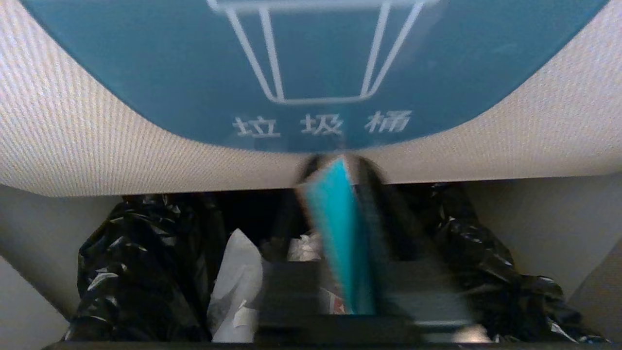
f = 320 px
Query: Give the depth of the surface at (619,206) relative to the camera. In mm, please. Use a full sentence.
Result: The distance between the lens and the surface at (619,206) is 213 millimetres.
